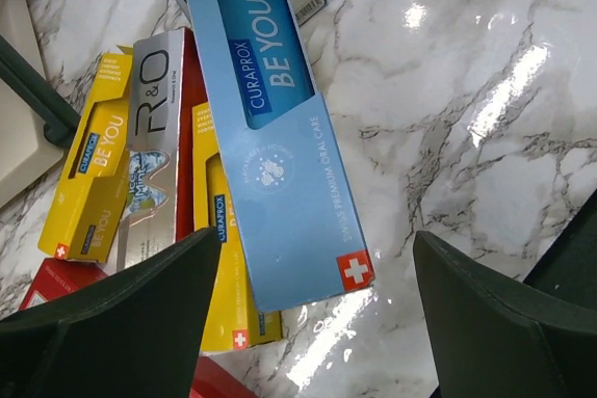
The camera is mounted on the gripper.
[request] Compared with the light blue cardboard toothpaste box near (x=304, y=245), is the red box near (x=59, y=279) on the right or the left in the picture?
[reply] left
[request] Which way, closer to the camera or farther from it, must the red box near (x=59, y=279) be carried to arrive at the light blue cardboard toothpaste box near (x=304, y=245)?
[reply] closer
